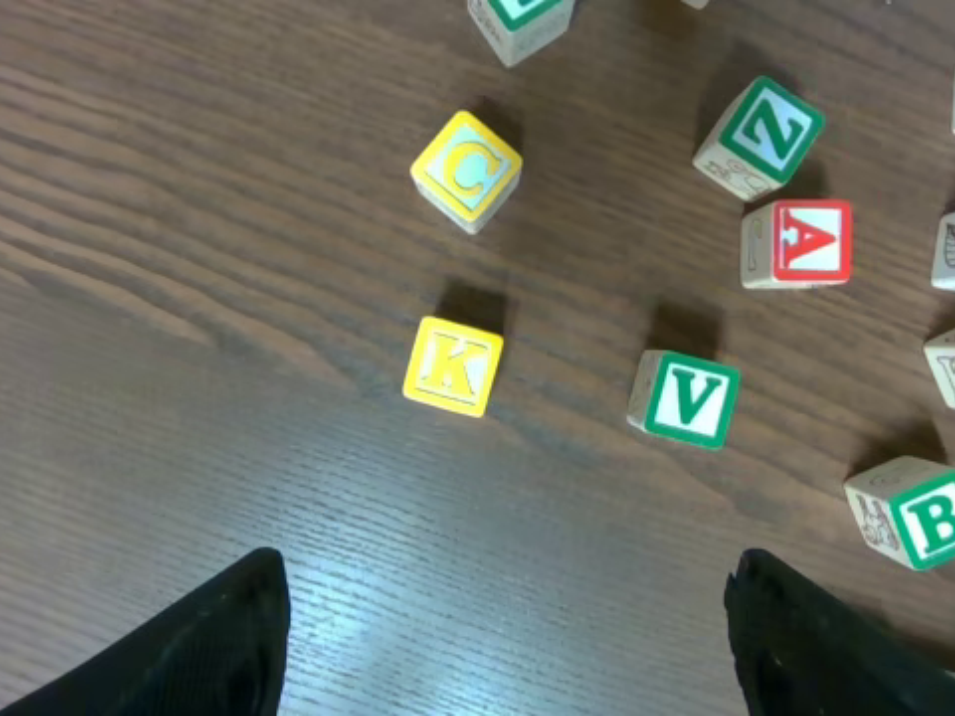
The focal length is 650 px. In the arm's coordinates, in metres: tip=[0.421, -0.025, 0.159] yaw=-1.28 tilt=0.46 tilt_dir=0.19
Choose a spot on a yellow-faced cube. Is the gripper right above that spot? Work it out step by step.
Yellow-faced cube: at (456, 351)
Where the gripper would land: (481, 444)
Offset right in the image ≈ -0.010 m
Offset up in the image ≈ 0.036 m
Image right, in the arm's axes = (cos(yaw), sin(yaw)) = (cos(-1.28), sin(-1.28)) = (0.287, -0.958)
Image up, in the arm's axes = (-sin(yaw), cos(yaw)) = (0.958, 0.287)
Move = offset right × image right + offset up × image up = -0.010 × (0.287, -0.958) + 0.036 × (0.958, 0.287) = (0.032, 0.020) m
New position = tip + move = (0.421, -0.025) + (0.032, 0.020) = (0.453, -0.005) m
Distance to move = √(0.032² + 0.020²) = 0.038 m
Lined up (within 0.02 m)? 0.038 ≥ 0.02, so no
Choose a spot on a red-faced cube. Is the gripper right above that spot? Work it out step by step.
Red-faced cube: at (798, 231)
Where the gripper would land: (481, 444)
Offset right in the image ≈ 0.112 m
Offset up in the image ≈ 0.080 m
Image right, in the arm's axes = (cos(yaw), sin(yaw)) = (cos(-1.28), sin(-1.28)) = (0.287, -0.958)
Image up, in the arm's axes = (-sin(yaw), cos(yaw)) = (0.958, 0.287)
Move = offset right × image right + offset up × image up = 0.112 × (0.287, -0.958) + 0.080 × (0.958, 0.287) = (0.109, -0.084) m
New position = tip + move = (0.421, -0.025) + (0.109, -0.084) = (0.530, -0.109) m
Distance to move = √(0.109² + (-0.084)²) = 0.138 m
Lined up (within 0.02 m)? 0.138 ≥ 0.02, so no
